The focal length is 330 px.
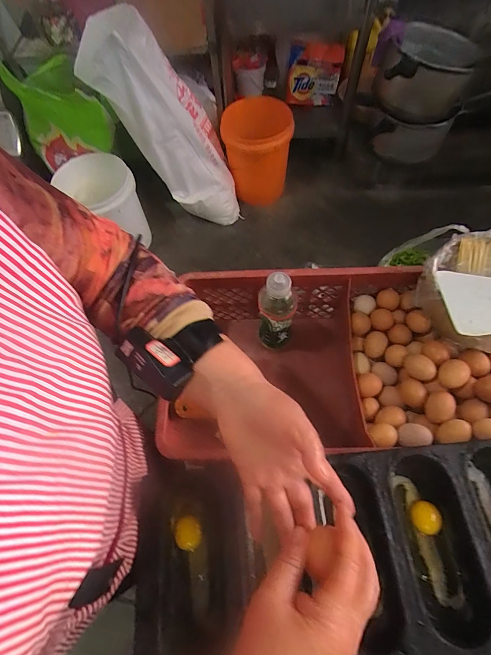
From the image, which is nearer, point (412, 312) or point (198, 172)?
point (412, 312)

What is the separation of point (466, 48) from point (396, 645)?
164.8 centimetres

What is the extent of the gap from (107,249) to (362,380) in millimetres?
475

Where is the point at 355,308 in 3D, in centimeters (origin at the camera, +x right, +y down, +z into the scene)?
(21.7, -3.8, 65.4)

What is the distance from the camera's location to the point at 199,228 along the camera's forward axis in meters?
1.623

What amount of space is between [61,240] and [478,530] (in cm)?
52.9

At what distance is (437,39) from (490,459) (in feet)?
5.211

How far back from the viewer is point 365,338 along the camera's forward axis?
638mm

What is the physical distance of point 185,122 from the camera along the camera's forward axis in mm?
1226

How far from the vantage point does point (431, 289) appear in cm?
52.5

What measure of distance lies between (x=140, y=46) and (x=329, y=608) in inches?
53.24

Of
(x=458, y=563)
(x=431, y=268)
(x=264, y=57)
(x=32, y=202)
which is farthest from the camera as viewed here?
(x=264, y=57)

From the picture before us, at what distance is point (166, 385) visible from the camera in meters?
0.272

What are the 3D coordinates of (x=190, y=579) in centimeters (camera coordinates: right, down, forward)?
(-6.8, 31.1, 41.1)

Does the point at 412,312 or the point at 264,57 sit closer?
the point at 412,312

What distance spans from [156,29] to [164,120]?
32.5 centimetres

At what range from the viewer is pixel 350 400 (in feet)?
2.251

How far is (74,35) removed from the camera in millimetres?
1164

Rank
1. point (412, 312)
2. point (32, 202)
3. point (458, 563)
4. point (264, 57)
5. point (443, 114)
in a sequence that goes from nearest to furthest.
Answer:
point (32, 202) → point (458, 563) → point (412, 312) → point (443, 114) → point (264, 57)

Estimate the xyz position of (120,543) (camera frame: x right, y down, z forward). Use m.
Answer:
(-0.142, 0.245, 0.377)

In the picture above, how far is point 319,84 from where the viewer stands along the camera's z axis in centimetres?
154.3

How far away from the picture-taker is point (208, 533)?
42.5 cm

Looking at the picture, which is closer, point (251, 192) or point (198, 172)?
point (198, 172)
